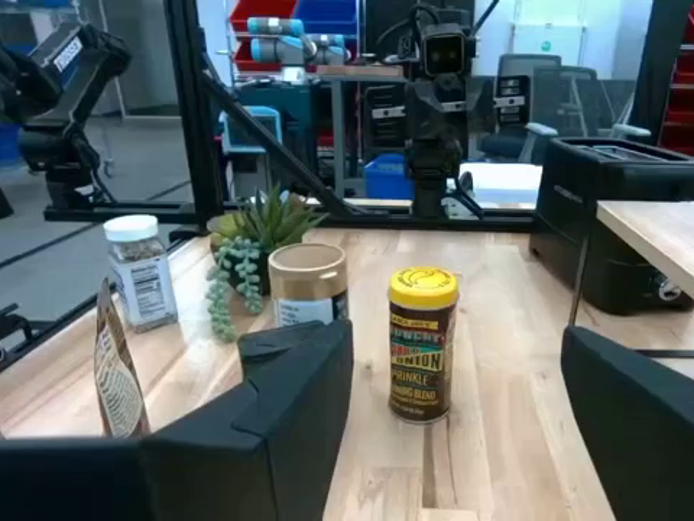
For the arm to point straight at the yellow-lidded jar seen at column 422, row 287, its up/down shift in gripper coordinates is 2.7 in down.
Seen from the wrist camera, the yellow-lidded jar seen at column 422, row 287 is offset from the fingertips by 0.3 in left.
